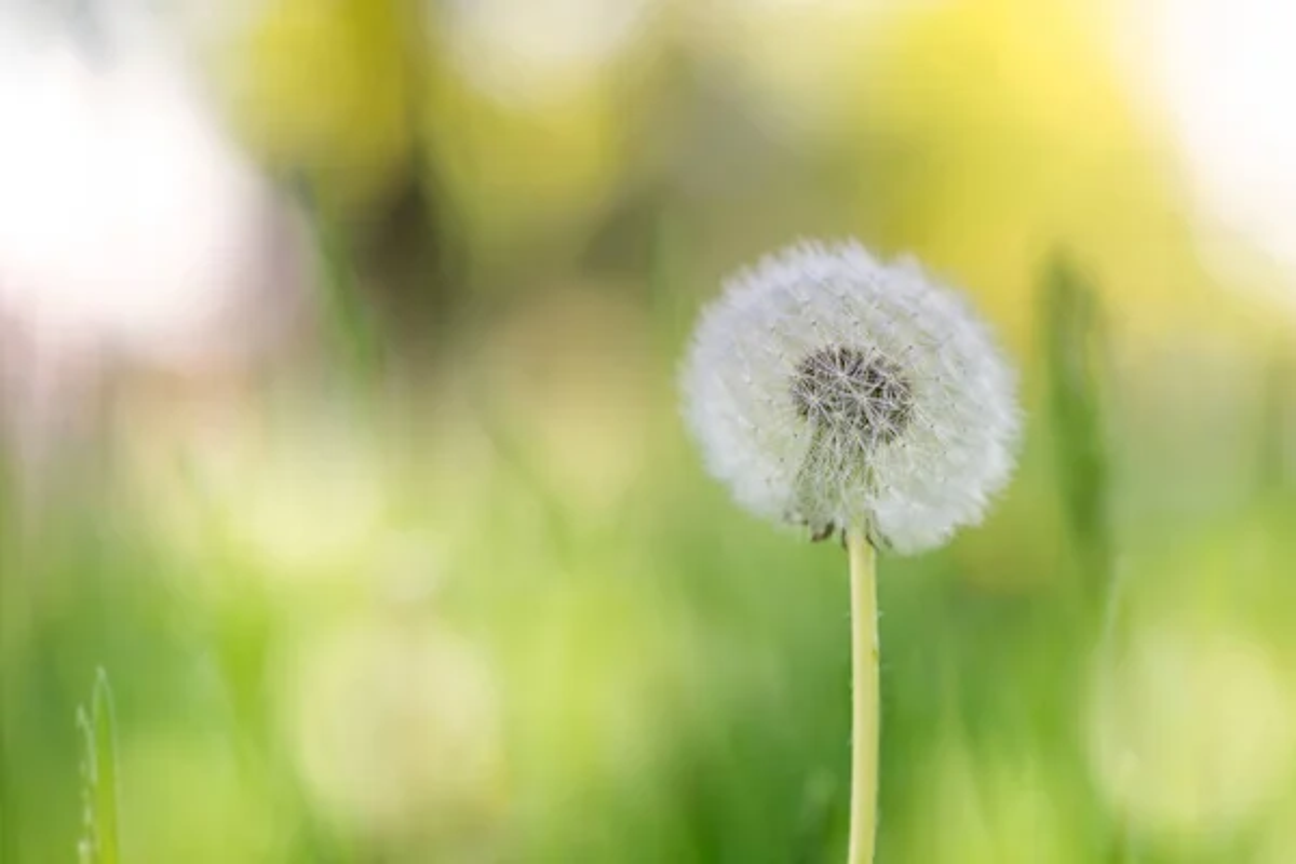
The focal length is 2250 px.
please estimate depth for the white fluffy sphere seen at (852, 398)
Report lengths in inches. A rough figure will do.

~11 inches

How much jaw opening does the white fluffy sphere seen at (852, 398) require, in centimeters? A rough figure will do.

~4 centimeters

